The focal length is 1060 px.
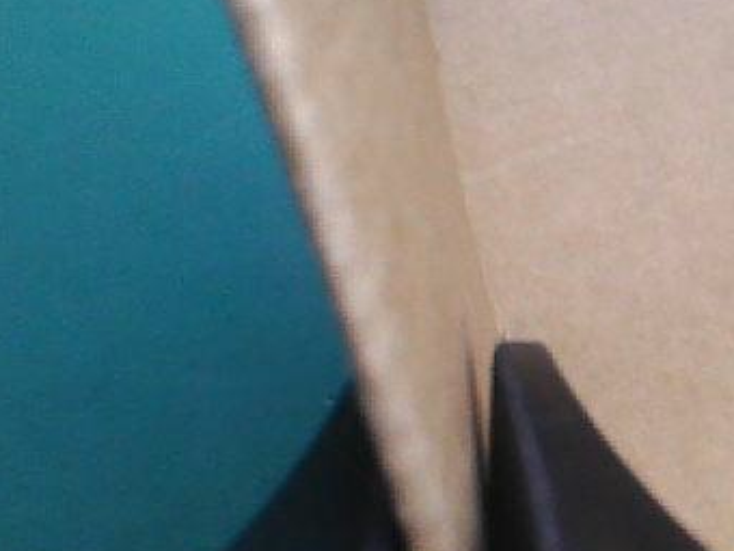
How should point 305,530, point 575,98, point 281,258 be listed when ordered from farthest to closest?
point 281,258 → point 575,98 → point 305,530

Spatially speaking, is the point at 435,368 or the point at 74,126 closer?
the point at 435,368

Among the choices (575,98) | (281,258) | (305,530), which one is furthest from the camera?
(281,258)

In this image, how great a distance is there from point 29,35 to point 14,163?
40mm

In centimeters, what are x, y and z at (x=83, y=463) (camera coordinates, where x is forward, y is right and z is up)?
(33.8, -8.4, -5.5)

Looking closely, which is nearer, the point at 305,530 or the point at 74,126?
the point at 305,530

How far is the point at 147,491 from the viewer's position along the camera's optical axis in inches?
13.25

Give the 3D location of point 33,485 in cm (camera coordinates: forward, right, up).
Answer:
(34.0, -9.9, -6.1)

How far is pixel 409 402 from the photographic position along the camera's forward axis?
86mm

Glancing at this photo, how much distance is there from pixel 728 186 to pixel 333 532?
0.387 ft

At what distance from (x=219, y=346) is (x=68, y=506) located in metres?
0.06

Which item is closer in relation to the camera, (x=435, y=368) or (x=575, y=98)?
(x=435, y=368)

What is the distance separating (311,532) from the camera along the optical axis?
0.271 ft

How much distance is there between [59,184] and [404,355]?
270 mm

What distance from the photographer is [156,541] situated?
33.7 centimetres

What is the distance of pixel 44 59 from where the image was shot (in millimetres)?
336

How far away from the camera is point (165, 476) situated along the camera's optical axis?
0.34 m

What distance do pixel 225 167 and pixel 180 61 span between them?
0.04 m

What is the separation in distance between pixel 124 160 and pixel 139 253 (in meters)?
0.03

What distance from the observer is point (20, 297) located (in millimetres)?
339

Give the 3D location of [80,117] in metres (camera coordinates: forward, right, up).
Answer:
(0.335, -0.088, 0.049)

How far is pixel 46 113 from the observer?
0.34 m

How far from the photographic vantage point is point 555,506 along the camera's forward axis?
3.32 inches
